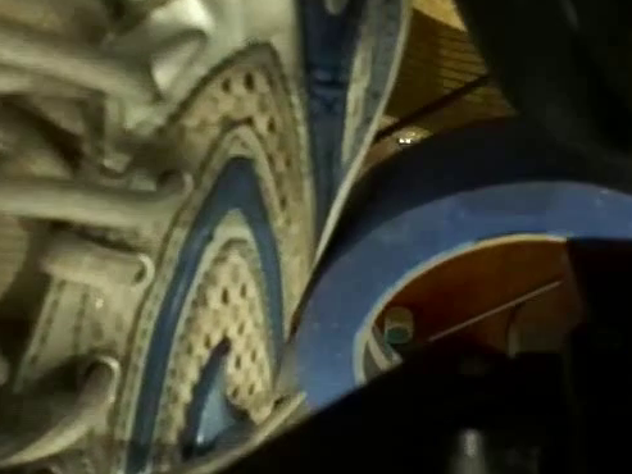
What's the straight distance from the grey-blue shoe at pixel column 27, row 122 over to the surface at column 309, row 156? Report lengths in inches. Roughly is fine. Leave out the unit.
2

what is distance between the surface at column 442, row 183 and the surface at column 232, row 315
Report lengths in inches. Roughly is fine. Leave out the unit.
2

What's the camera depth reading for the surface at column 232, row 315? Report lengths in inches. Roughly is fine. Leave out the unit.
7

Of the two, the grey-blue shoe at pixel column 27, row 122 and the surface at column 442, row 183, which is closest to the camera?
grey-blue shoe at pixel column 27, row 122

Find the distance between the surface at column 283, row 441 and the camera. Report lengths in inches. Roughly is fine. Leave out the unit.
4

What's the range from the camera to the surface at column 503, row 3? Report lengths in inches. Roughly is fine. Leave out the unit.
6

Estimate how far from the lens the surface at column 304, row 44 is. Report lengths in inches. Roughly is fine. Leave out the unit.
6

